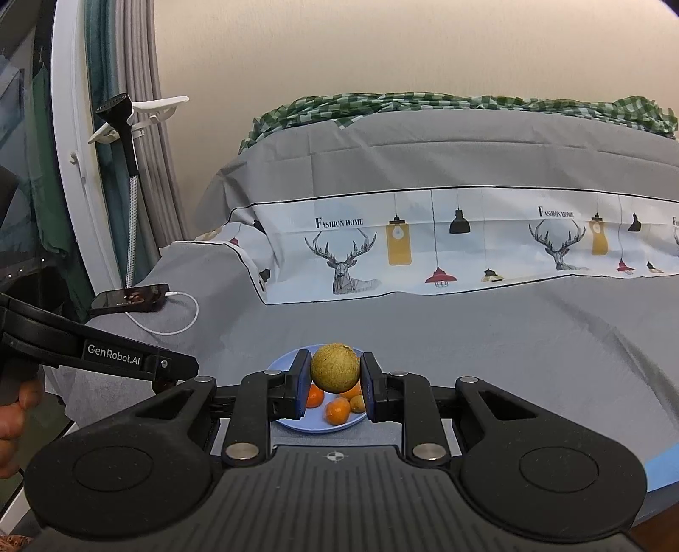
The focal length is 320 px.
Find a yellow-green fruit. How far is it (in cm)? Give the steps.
Pixel: (335, 367)
Endpoints: (335, 343), (335, 393)
Size in pixels = 393 - 343 = 50 px
Actual size ~ 2.1 cm
Distance = focal length * actual size / size in pixels = 320 * 2.1 / 50 = 13.4 cm
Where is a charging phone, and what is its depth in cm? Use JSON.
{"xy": [147, 297], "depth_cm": 47.3}
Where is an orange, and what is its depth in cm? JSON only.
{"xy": [338, 409], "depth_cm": 41.5}
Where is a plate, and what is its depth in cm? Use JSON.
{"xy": [312, 422], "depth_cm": 42.6}
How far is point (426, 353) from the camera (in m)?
0.54
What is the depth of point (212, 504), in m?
0.04
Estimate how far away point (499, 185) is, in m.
0.73
